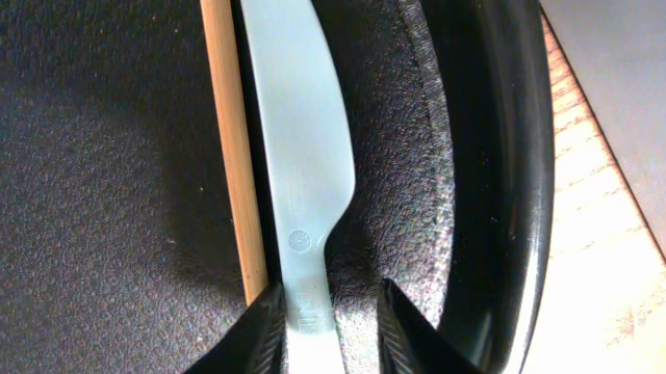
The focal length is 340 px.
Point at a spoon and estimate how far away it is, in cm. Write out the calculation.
Position in the image: (303, 156)
Opposite edges: (270, 189), (353, 178)
Size in the image = sqrt((353 - 270)^2 + (189 - 178)^2) = 84 px
Real size: about 2.3 cm
Depth = focal length * real size / size in the image = 340 * 2.3 / 84 = 9.3 cm
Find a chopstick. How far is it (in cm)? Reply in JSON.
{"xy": [231, 147], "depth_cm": 9.1}
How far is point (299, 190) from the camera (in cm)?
9.2
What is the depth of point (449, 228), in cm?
9.7
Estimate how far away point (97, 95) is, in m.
0.094
